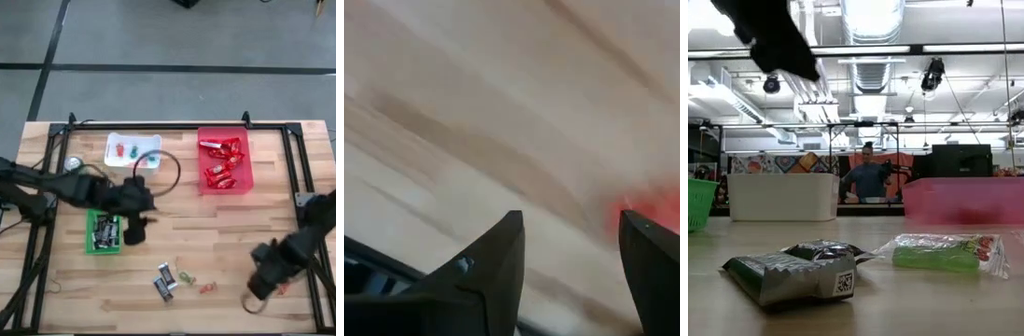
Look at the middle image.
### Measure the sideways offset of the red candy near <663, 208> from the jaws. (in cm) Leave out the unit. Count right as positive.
4.9

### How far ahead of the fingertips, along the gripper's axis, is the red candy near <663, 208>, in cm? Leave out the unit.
5.6

